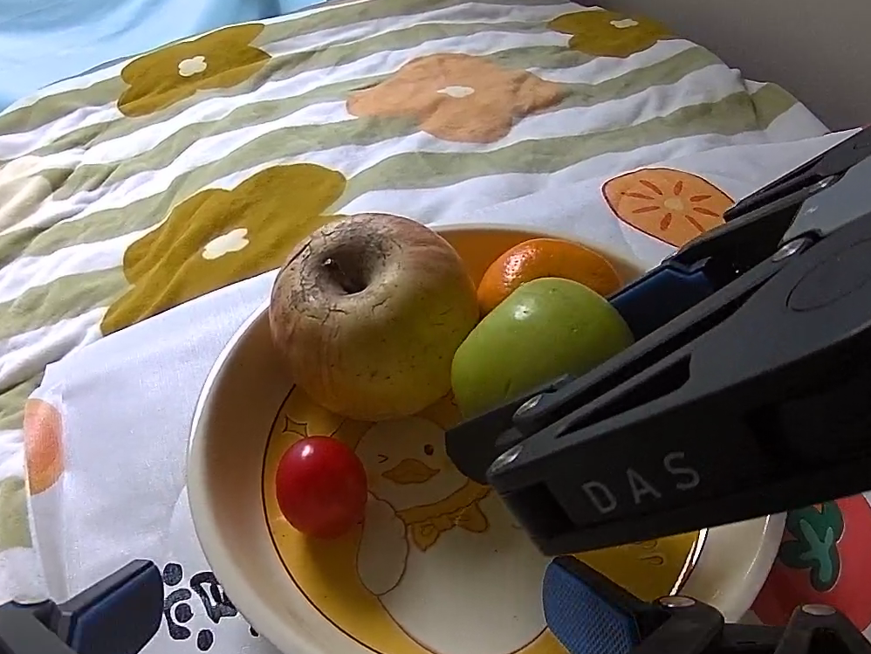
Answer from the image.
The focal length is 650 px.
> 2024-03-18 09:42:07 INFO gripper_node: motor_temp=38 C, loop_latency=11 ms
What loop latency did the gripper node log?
The gripper node logged a loop latency of 11 ms.
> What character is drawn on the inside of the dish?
A winking duck wearing a bow
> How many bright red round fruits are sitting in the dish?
Just one
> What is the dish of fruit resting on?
It is resting on a white printed cloth, with a striped, flowered fabric behind it.
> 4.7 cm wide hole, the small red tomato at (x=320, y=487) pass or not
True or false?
True.
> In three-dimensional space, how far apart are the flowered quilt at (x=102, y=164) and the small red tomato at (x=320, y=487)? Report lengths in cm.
Around 80.6 cm, point to point.
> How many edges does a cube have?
Twelve edges
